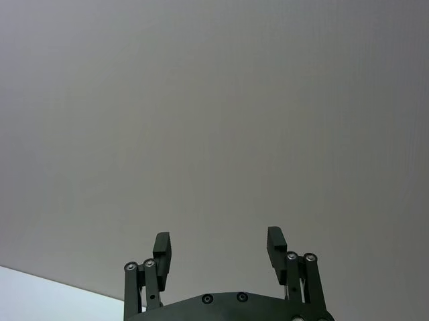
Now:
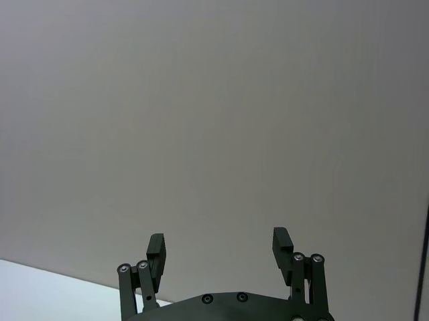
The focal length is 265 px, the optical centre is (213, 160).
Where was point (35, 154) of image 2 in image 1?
[36, 162]
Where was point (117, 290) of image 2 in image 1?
[117, 300]
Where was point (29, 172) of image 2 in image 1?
[30, 180]
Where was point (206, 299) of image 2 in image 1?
on the gripper
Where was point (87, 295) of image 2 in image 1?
[86, 305]
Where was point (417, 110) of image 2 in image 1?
out of view
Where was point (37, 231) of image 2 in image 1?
[37, 238]
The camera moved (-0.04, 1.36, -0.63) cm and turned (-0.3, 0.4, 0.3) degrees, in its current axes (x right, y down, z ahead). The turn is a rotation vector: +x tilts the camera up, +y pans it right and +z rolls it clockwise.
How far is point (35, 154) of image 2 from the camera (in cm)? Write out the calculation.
In image 1: (36, 162)
Lens distortion: small
Without the rotation = (36, 162) rotated by (0.3, -0.4, -0.3) degrees = (33, 162)
Disparity in y = 162 - 154 = 8 px, too small to triangulate
Estimated depth: about 46.4 cm
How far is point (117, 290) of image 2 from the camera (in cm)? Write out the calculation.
In image 1: (117, 300)
Lens distortion: small
Without the rotation = (117, 300) rotated by (0.3, -0.4, -0.3) degrees = (116, 299)
Disparity in y = 299 - 290 = 9 px, too small to triangulate
Estimated depth: about 47.1 cm
